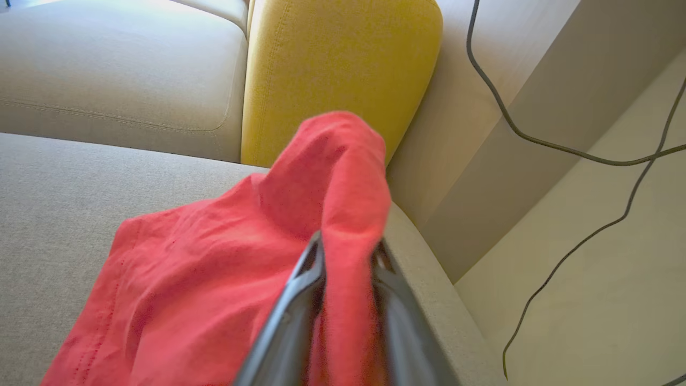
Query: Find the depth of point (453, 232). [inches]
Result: ~19.4 inches
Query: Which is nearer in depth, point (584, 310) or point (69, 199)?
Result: point (69, 199)
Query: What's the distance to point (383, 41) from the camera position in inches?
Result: ~16.0 inches
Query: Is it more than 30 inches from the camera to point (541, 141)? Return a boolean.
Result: false
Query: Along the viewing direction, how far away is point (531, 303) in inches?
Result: ~18.6 inches
